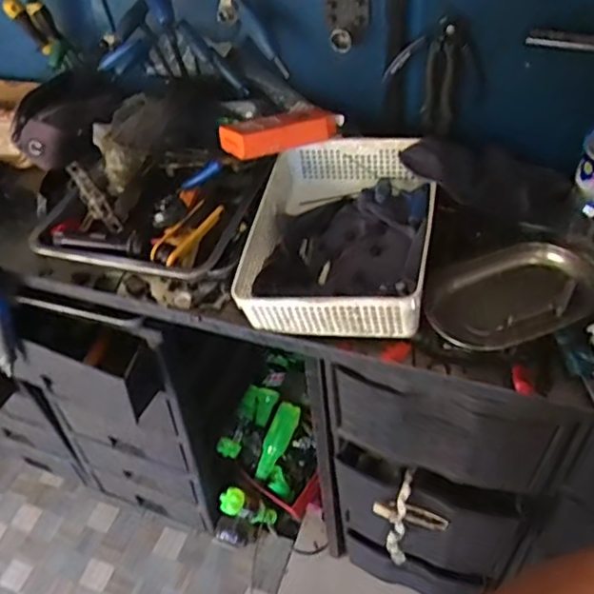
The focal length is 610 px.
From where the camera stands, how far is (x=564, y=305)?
0.765 meters

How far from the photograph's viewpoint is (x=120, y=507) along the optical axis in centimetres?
157.8

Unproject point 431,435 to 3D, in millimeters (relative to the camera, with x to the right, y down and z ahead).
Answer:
(196, 202, 886)

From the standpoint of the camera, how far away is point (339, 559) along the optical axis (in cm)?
143.3

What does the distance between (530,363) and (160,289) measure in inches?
20.92

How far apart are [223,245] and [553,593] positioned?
0.637 m

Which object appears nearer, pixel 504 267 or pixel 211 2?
pixel 504 267

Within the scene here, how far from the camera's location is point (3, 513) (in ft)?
5.334

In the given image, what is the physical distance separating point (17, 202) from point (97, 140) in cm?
19.2

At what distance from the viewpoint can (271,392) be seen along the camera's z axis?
1.514m

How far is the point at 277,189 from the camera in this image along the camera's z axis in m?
0.954

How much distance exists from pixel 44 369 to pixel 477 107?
0.879 metres

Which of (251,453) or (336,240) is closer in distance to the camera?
(336,240)

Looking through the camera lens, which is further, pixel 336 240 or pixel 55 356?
pixel 55 356

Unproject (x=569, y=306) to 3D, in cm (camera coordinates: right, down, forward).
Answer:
(34.2, 1.3, 76.3)

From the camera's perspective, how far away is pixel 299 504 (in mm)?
1472

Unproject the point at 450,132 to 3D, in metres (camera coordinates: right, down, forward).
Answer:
(0.241, -0.257, 0.952)

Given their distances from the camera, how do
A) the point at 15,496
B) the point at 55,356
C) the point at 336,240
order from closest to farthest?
the point at 336,240 < the point at 55,356 < the point at 15,496

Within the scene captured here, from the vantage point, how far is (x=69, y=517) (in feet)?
5.282

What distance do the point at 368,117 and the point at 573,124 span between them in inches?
12.90

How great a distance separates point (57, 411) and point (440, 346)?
918 millimetres

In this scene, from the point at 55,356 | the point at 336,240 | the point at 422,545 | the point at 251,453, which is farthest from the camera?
the point at 251,453

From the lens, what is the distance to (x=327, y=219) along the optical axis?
3.102ft
